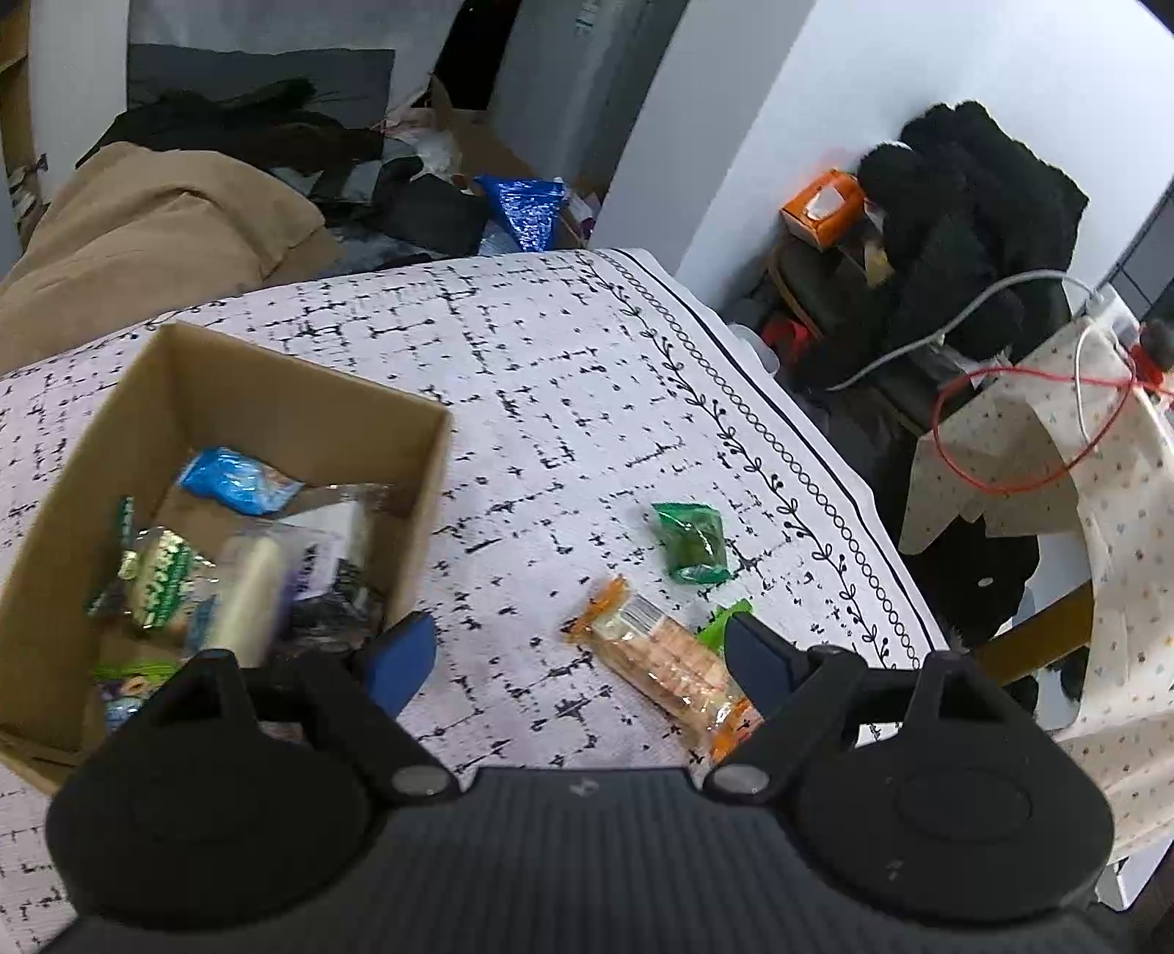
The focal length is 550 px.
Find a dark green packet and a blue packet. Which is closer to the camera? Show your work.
Dark green packet: at (690, 534), depth ≈ 29.8 cm
Blue packet: at (238, 481), depth ≈ 23.0 cm
Compare the depths: 23.0 < 29.8
Closer: blue packet
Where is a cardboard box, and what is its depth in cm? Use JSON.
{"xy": [197, 389], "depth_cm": 21.2}
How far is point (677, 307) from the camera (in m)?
0.459
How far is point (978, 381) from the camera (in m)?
0.602
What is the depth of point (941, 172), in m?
0.578
